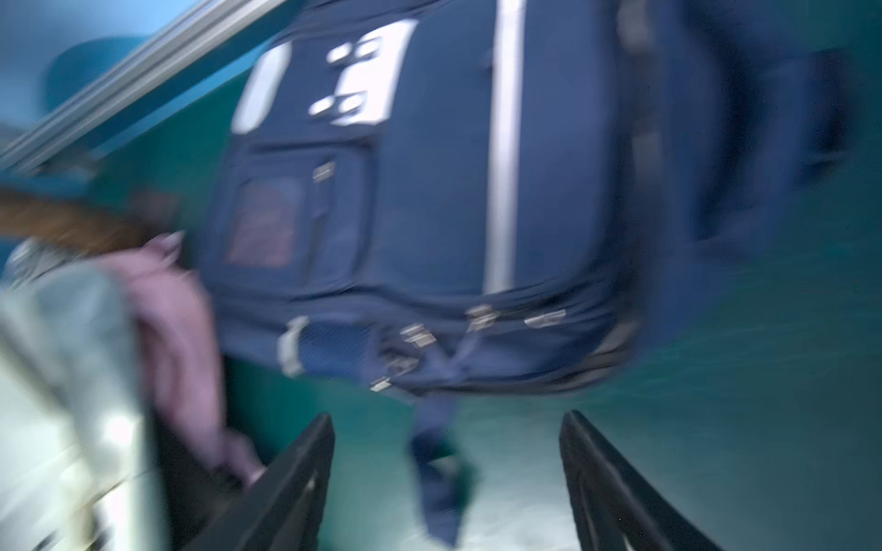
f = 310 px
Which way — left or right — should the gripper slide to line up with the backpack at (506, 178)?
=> Right
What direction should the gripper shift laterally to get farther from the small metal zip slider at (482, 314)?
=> Left
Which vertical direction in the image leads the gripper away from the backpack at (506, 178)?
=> Down
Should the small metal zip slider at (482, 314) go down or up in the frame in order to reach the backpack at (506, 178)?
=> Up
